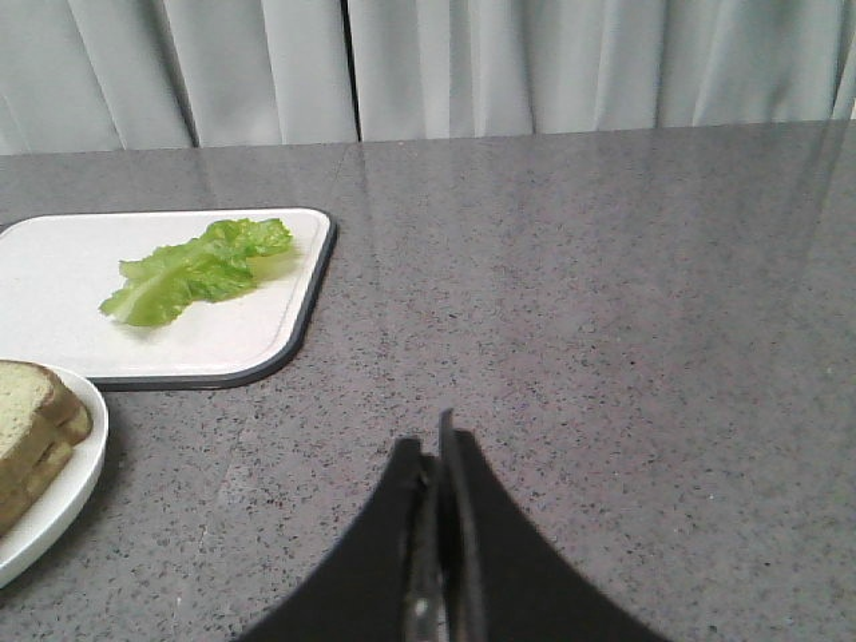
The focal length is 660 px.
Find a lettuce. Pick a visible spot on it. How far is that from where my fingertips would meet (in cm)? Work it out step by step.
Where the fingertips would meet: at (440, 486), depth ≈ 11.7 cm
Lettuce: at (193, 268), depth ≈ 50.4 cm
Ahead = object depth - fingertip depth = 50.4 - 11.7 = 38.7 cm
Right of the fingertips ≈ -17.9 cm
Down from the fingertips ≈ -6.1 cm
Straight-line distance = √(ahead² + right² + down²) = √(38.7² + (-17.9)² + (-6.1)²) = 43.1 cm
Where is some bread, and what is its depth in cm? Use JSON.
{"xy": [30, 428], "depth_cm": 34.1}
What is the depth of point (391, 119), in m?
0.762
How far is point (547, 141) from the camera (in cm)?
73.9
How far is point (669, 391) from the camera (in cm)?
39.2
